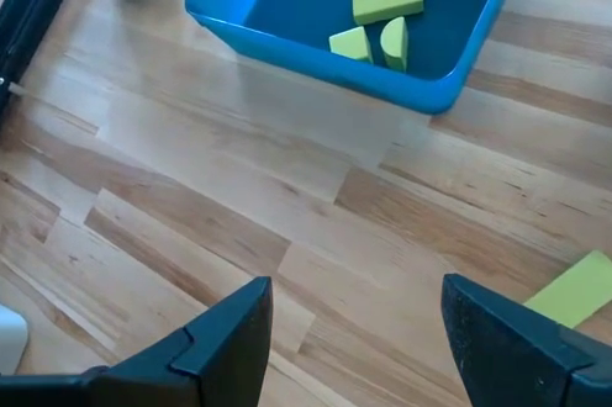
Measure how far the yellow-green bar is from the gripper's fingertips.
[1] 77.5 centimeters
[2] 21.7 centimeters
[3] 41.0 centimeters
2

